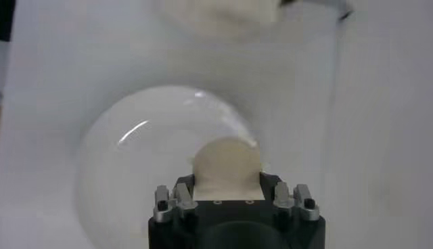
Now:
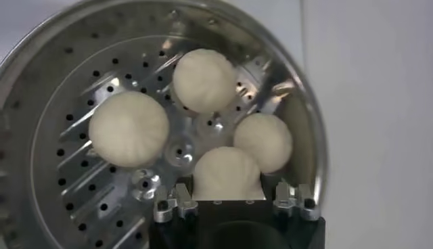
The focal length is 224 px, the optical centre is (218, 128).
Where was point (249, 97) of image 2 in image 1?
out of view
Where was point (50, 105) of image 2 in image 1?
out of view
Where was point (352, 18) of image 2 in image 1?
out of view
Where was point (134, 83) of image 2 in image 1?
out of view
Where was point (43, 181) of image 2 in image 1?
out of view
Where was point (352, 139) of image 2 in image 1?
out of view
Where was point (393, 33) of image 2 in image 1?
out of view
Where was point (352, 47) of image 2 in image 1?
out of view
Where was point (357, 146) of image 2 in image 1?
out of view
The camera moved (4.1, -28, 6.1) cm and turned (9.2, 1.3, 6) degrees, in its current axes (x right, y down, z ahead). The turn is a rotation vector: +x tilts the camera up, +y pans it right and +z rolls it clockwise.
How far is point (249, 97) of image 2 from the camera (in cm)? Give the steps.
Same point in image 1: out of view, so can't triangulate
Depth ≈ 29.6 cm
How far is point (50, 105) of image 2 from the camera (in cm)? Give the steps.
Same point in image 1: out of view, so can't triangulate
Depth ≈ 22.0 cm
